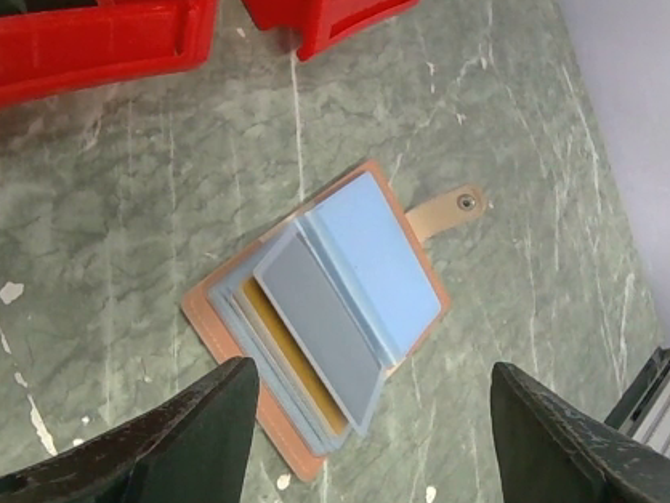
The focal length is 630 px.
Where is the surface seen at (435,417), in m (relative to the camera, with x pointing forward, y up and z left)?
(0.369, -0.100, -0.061)

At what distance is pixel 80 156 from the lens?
0.262 meters

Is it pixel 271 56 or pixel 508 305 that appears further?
pixel 508 305

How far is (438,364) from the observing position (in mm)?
383

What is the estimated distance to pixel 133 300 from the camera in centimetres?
26.2

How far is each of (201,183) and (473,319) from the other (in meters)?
0.212

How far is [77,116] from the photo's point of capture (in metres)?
0.265

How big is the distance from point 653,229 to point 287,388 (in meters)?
0.552

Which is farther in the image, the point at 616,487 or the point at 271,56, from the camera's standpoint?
the point at 271,56

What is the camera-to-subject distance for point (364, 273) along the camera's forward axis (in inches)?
13.45

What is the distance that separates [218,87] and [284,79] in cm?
4.6

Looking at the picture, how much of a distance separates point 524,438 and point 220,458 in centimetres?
5.9

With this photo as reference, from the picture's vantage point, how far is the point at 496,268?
0.452 meters

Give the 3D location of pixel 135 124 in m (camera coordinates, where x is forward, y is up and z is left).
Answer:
(0.281, 0.055, 0.086)

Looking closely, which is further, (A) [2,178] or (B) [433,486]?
(B) [433,486]

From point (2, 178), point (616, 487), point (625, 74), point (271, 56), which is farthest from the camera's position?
point (625, 74)

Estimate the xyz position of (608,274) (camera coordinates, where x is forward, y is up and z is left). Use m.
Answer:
(0.585, -0.022, -0.263)

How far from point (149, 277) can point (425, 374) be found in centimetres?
17.9

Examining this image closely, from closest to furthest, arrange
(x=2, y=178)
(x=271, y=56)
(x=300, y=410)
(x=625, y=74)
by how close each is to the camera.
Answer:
(x=2, y=178), (x=300, y=410), (x=271, y=56), (x=625, y=74)

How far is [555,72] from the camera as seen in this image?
0.598 m

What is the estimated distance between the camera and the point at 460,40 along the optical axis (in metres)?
0.488

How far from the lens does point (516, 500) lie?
0.121 metres
